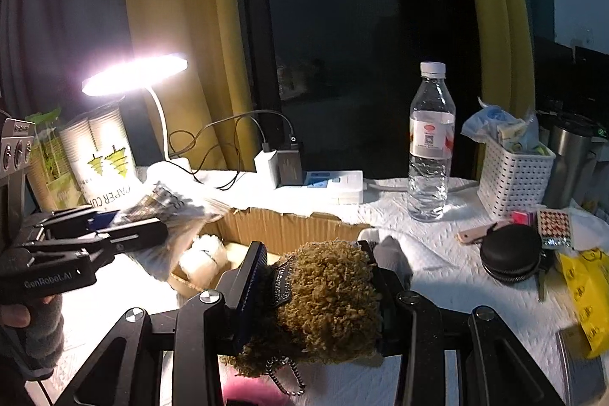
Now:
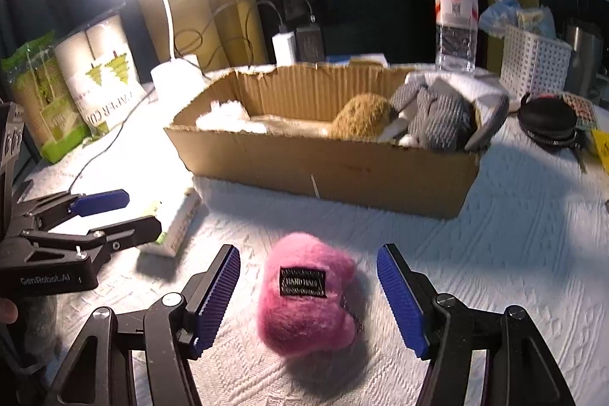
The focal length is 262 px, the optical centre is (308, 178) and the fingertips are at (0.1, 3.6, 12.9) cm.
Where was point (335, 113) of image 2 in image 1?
[299, 251]
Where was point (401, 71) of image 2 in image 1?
[357, 227]
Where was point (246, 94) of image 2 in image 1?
[225, 224]
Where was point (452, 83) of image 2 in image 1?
[401, 243]
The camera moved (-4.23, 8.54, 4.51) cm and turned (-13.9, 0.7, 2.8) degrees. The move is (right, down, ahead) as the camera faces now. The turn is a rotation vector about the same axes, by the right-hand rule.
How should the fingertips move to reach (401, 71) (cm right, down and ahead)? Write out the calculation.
Match in image 1: (357, 227)
Lens distortion: too large to triangulate
Depth ~ 22.8 cm
Right of the camera ~ 9.1 cm
Down from the camera ~ -10.3 cm
Offset = (right, down, depth) - fingertips = (9.1, -10.3, 22.8) - (0.1, 3.6, 12.9) = (9.0, -13.9, 9.9) cm
Between the fingers? no
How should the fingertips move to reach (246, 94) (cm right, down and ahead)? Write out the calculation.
Match in image 1: (225, 224)
Lens distortion: too large to triangulate
Depth ~ 30.8 cm
Right of the camera ~ -7.7 cm
Down from the camera ~ -10.4 cm
Offset = (right, down, depth) - fingertips = (-7.7, -10.4, 30.8) - (0.1, 3.6, 12.9) = (-7.8, -14.0, 17.9) cm
Between the fingers? no
